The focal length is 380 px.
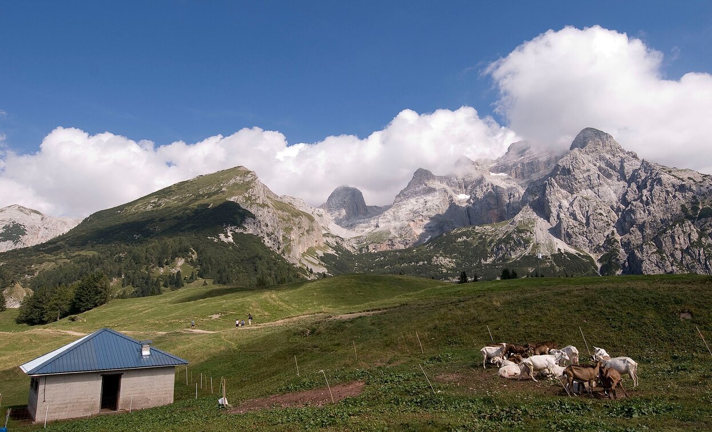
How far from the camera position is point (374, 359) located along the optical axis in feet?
134

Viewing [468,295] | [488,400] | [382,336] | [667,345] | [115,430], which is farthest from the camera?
[468,295]

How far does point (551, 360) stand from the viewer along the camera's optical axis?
26.2m

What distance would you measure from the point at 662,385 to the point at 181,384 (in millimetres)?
49185

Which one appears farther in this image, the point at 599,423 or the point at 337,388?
the point at 337,388

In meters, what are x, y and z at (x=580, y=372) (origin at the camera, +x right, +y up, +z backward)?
(12.85, -8.95, -21.98)

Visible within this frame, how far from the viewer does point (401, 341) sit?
46.6 m

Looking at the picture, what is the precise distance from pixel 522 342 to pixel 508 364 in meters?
13.1

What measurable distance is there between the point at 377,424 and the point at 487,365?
52.0 feet

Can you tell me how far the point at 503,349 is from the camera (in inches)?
1225

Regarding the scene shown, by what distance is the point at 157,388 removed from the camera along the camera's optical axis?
4188cm

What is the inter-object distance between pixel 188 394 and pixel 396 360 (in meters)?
24.3

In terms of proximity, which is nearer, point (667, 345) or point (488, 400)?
point (488, 400)

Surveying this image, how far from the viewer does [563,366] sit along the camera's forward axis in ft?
91.8

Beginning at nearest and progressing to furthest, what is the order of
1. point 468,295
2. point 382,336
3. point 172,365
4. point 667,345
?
point 667,345
point 172,365
point 382,336
point 468,295

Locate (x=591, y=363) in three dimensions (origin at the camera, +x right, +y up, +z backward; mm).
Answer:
(16876, -10552, -27547)

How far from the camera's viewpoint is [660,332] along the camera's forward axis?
3506 cm

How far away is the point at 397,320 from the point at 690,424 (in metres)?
44.3

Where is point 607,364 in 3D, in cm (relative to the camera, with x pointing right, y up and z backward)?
(1563, -923, -2383)

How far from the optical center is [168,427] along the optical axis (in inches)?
966

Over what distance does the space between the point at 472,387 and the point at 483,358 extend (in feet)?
27.3

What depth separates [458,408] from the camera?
20.4m

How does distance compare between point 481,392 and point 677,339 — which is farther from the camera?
point 677,339
